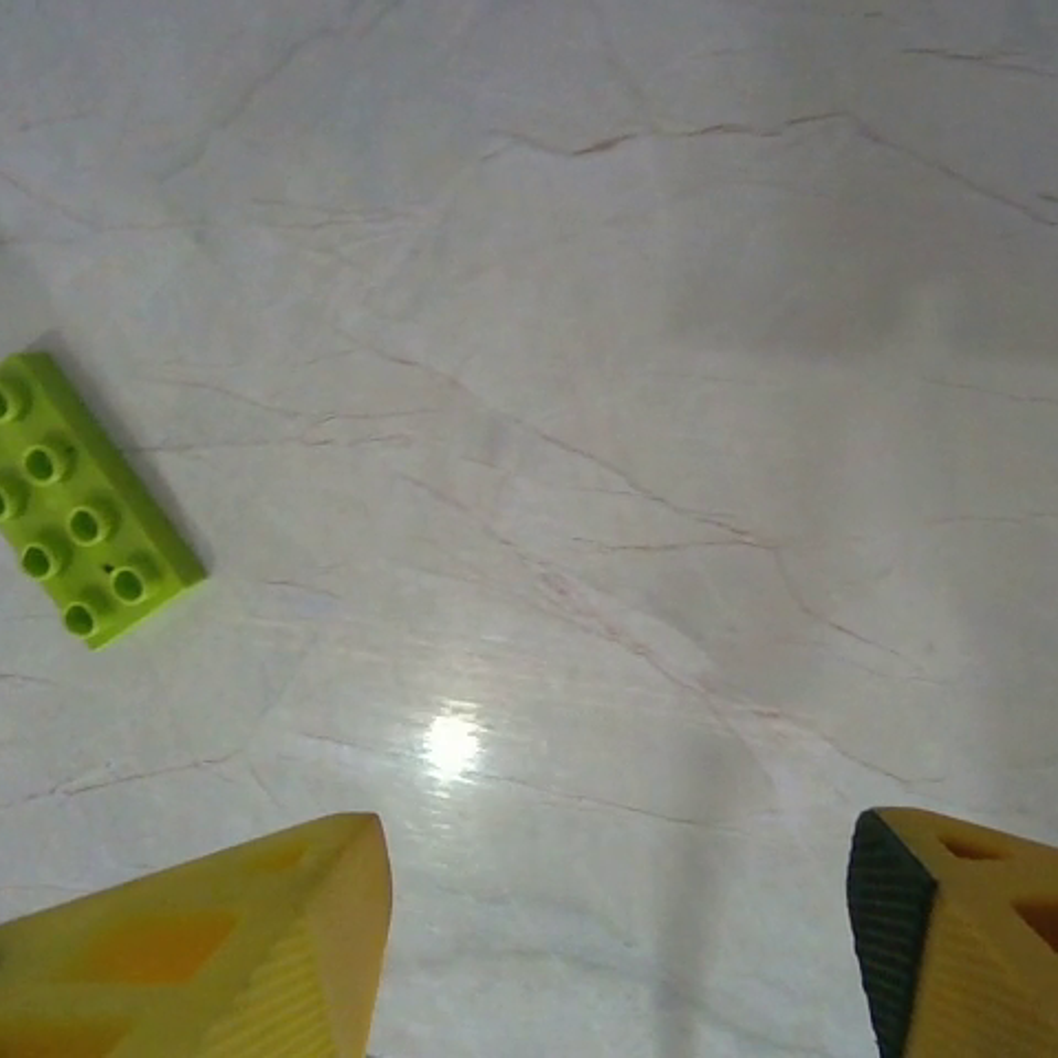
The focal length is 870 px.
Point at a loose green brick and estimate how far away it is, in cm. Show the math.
Location: (62, 501)
Endpoints: (7, 541), (122, 455)
Span in the image = √((122 − 7)² + (541 − 455)²) = 144 px
Physical span ≈ 3.4 cm
Distance from the camera = focal length × physical span ÷ span in the image = 870 × 3.4 ÷ 144 = 20.5 cm
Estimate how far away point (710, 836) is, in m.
0.204
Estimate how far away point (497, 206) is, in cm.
17.7
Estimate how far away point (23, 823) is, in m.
0.230
